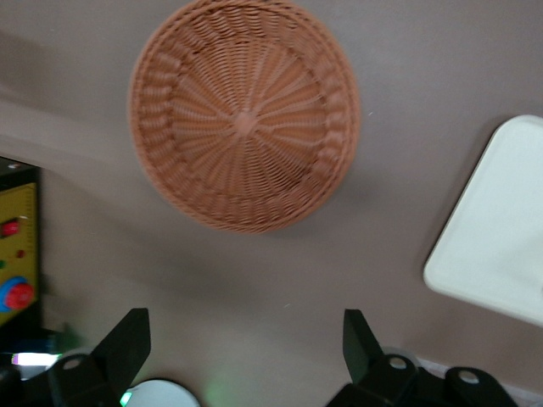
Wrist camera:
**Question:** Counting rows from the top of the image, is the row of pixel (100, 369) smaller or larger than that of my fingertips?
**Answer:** larger

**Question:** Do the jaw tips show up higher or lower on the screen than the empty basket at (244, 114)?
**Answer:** lower

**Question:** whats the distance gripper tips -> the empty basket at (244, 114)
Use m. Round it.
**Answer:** 0.34 m

